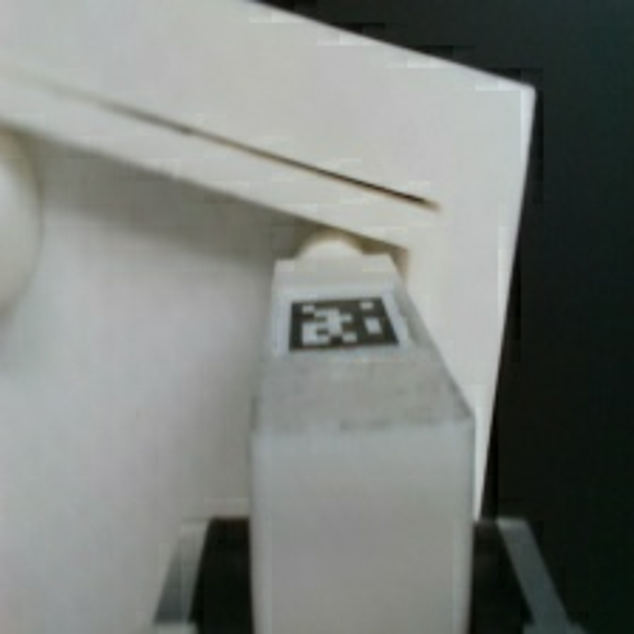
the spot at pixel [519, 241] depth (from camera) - 6 inches
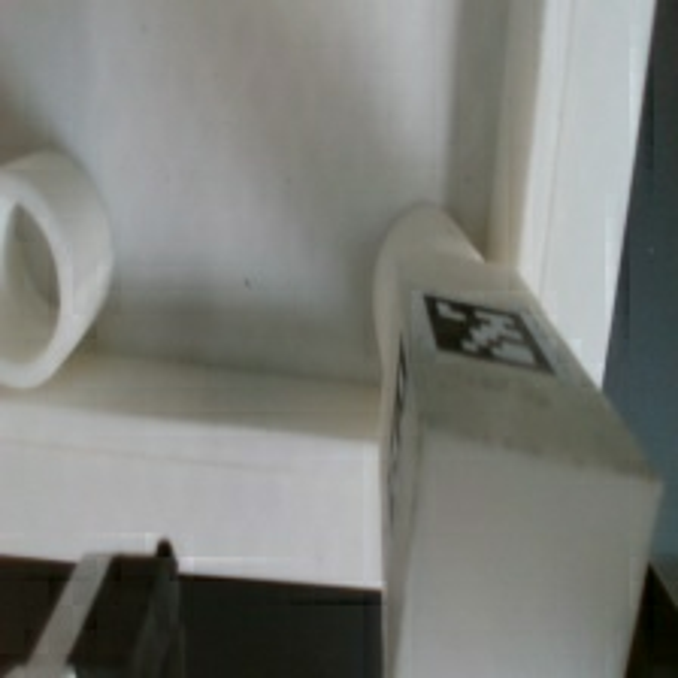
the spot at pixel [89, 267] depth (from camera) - 5 inches
